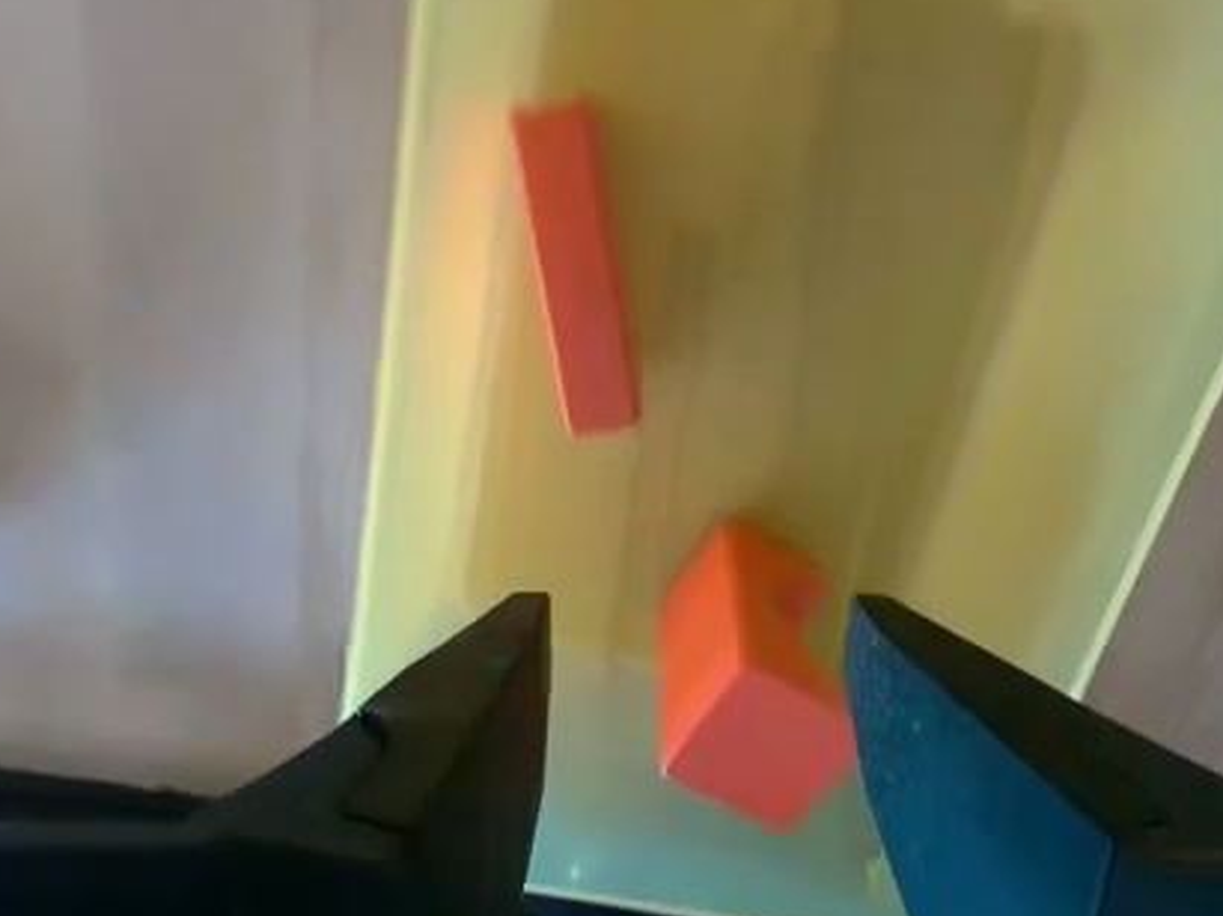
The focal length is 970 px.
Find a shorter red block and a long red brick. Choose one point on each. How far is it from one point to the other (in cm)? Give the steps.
Shorter red block: pixel (745, 673), depth ≈ 17.3 cm
Long red brick: pixel (572, 269), depth ≈ 17.5 cm
Offset across the image ≈ 7.9 cm
Depth offset = 17.5 − 17.3 = 0.2 cm
Straight-line distance = √(offset across the image² + depth offset²) = √(7.9² + 0.2²) = 7.9 cm
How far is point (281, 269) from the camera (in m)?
0.208
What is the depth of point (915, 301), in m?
0.206
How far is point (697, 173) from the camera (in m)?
0.197
